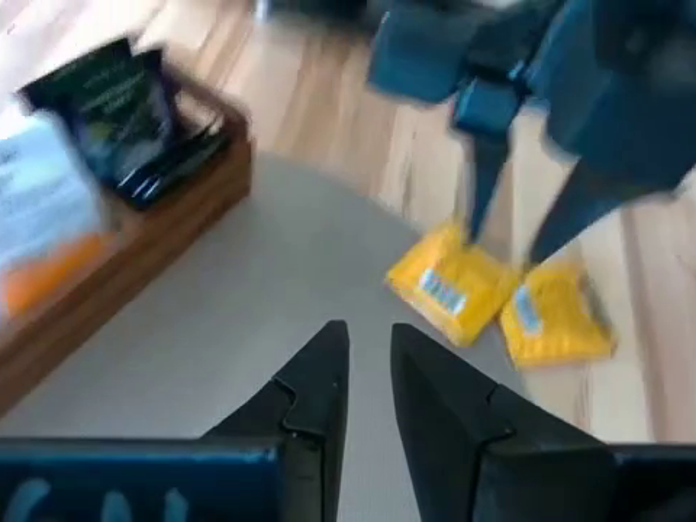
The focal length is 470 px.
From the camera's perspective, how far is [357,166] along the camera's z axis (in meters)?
0.345

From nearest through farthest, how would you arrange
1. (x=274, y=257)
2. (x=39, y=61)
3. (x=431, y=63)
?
(x=431, y=63) < (x=274, y=257) < (x=39, y=61)

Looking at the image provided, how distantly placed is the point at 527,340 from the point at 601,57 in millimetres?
185

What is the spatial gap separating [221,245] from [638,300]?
0.947 ft

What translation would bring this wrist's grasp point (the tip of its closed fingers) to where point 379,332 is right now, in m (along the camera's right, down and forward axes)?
(0.011, 0.023, 0.171)

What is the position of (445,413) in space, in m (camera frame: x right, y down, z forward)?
(0.015, 0.023, 0.071)

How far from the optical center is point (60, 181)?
20.6cm

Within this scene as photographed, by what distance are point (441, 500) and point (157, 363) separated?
20.8 centimetres

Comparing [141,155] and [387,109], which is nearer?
[141,155]

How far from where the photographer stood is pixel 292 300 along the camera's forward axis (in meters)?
0.279

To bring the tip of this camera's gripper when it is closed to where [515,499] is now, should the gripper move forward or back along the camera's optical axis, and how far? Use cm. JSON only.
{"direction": "back", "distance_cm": 5.7}

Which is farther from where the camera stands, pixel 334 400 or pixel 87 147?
pixel 87 147

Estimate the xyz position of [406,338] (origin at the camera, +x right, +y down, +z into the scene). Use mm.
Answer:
(12, 16, 96)

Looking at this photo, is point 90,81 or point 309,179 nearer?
point 90,81

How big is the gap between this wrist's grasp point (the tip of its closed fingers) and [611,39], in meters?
0.123

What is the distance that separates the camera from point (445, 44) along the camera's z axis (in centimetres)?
20.1

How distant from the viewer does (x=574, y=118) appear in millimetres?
153

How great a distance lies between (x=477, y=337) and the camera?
29.2 cm

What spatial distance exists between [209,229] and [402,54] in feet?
0.522

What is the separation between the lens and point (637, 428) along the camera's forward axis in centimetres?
28.3

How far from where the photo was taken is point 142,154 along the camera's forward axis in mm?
247

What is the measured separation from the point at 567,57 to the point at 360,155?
200 millimetres

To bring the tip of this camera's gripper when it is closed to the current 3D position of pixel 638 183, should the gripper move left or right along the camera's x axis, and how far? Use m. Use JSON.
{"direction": "right", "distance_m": 0.093}

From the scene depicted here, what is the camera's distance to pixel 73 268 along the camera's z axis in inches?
8.36

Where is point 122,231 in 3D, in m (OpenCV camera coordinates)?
(-0.112, -0.015, 0.229)

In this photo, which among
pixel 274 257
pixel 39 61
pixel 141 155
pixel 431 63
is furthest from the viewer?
pixel 39 61

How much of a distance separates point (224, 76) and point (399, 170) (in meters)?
0.157
